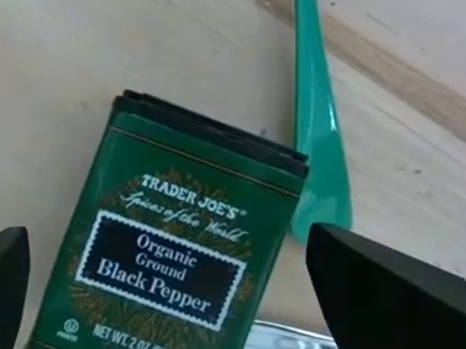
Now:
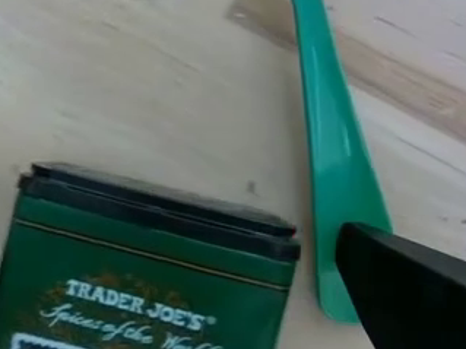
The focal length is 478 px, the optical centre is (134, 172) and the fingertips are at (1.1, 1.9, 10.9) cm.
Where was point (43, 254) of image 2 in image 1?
[128, 154]
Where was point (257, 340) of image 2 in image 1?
[274, 229]
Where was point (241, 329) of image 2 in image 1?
[263, 220]
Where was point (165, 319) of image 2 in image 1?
[210, 209]
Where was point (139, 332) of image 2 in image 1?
[190, 217]
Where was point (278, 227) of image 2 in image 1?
[297, 153]
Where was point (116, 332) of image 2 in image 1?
[173, 216]
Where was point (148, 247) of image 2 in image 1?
[206, 156]
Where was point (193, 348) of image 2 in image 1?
[227, 231]
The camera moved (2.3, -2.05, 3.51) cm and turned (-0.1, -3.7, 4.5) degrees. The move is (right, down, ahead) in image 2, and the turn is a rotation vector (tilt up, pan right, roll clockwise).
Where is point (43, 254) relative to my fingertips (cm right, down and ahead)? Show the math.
In image 1: (128, 154)
Lens distortion: small
With the camera's turn undone = (128, 154) rotated by (0.1, 3.7, -4.5) degrees = (157, 152)
Shift in x = 157 - 43 = 114 px
Pixels from centre = 157 - 134 = 23 px
Depth = (focal length × move right - pixels from centre × move ahead) / shift = (478 × 2.3 - 23 × 3.51) / 114 = (1099.4 - 80.73) / 114 = 1018.67 / 114 = 8.9 cm
Right of the camera = (x - centre x) × depth / focal length = (43 - 134) × 8.9 / 478 = -1.7 cm
Down from the camera = (y - centre y) × depth / focal length = (254 - 172) × 8.9 / 478 = 1.5 cm
From the fingertips = (right, down, depth) - fingertips = (-1.7, 1.5, 8.9) - (1.1, 1.9, 10.9) = (-2.8, -0.4, -2.0) cm
Would closing now pinch that exact spot? maybe
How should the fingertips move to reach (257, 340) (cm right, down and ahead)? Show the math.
In image 1: (274, 229)
Lens distortion: small
With the camera's turn undone = (274, 229) rotated by (0.1, 3.7, -4.5) degrees = (312, 217)
Shift in y = 217 - 340 = -123 px
Pixels from centre = 217 - 172 = 45 px
Depth = (focal length × move down - pixels from centre × move ahead) / shift = (478 × (-2.05) - 45 × 3.51) / (-123) = (-979.9 - 157.95) / (-123) = -1137.85 / (-123) = 9.3 cm
Right of the camera = (x - centre x) × depth / focal length = (257 - 134) × 9.3 / 478 = 2.4 cm
Down from the camera = (y - centre y) × depth / focal length = (340 - 172) × 9.3 / 478 = 3.3 cm
From the fingertips = (right, down, depth) - fingertips = (2.4, 3.3, 9.3) - (1.1, 1.9, 10.9) = (1.3, 1.4, -1.6) cm
Would closing now pinch that exact spot? yes
